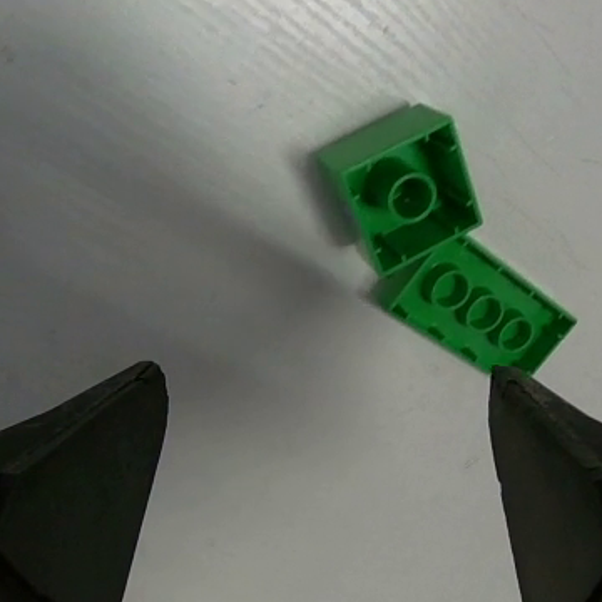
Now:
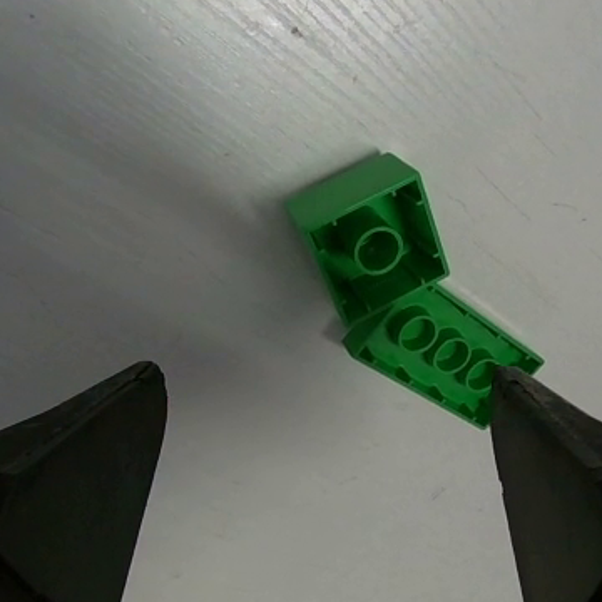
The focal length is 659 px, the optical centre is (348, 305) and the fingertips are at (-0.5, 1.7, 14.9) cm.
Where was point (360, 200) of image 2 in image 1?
[394, 145]
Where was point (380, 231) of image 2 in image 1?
[413, 178]
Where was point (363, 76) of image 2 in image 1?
[393, 27]
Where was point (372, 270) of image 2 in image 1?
[405, 217]
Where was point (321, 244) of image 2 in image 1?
[355, 192]
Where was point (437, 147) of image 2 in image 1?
[466, 101]
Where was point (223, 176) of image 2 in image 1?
[254, 129]
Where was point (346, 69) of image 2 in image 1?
[377, 20]
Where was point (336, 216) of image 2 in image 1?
[371, 160]
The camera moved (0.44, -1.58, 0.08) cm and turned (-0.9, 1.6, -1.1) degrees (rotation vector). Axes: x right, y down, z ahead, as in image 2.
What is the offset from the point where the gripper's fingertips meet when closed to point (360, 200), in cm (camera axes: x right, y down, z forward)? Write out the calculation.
Same point in image 1: (394, 145)
Lens distortion: small
Without the rotation = (394, 145) rotated by (0.9, -1.6, 1.1) degrees = (379, 135)
Parallax in y = 135 - 200 = -65 px
Pixels from centre = 135 - 305 = -170 px
Depth = (focal length × move down - pixels from centre × move ahead) / parallax = (659 × (-1.58) - (-170) × 0.08) / (-65) = (-1041.22 - (-13.6)) / (-65) = -1027.62 / (-65) = 15.8 cm
Right of the camera = (x - centre x) × depth / focal length = (360 - 348) × 15.8 / 659 = 0.3 cm
Down from the camera = (y - centre y) × depth / focal length = (200 - 305) × 15.8 / 659 = -2.5 cm
Offset = (right, down, depth) - fingertips = (0.3, -2.5, 15.8) - (-0.5, 1.7, 14.9) = (0.8, -4.2, 0.9) cm
Between the fingers? no
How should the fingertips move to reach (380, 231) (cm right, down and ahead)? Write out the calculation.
Same point in image 1: (413, 178)
Lens distortion: small
Without the rotation = (413, 178) rotated by (0.9, -1.6, 1.1) degrees = (397, 169)
Parallax in y = 169 - 231 = -62 px
Pixels from centre = 169 - 305 = -136 px
Depth = (focal length × move down - pixels from centre × move ahead) / parallax = (659 × (-1.58) - (-136) × 0.08) / (-62) = (-1041.22 - (-10.88)) / (-62) = -1030.34 / (-62) = 16.6 cm
Right of the camera = (x - centre x) × depth / focal length = (380 - 348) × 16.6 / 659 = 0.8 cm
Down from the camera = (y - centre y) × depth / focal length = (231 - 305) × 16.6 / 659 = -1.9 cm
Offset = (right, down, depth) - fingertips = (0.8, -1.9, 16.6) - (-0.5, 1.7, 14.9) = (1.3, -3.6, 1.7) cm
Between the fingers? no
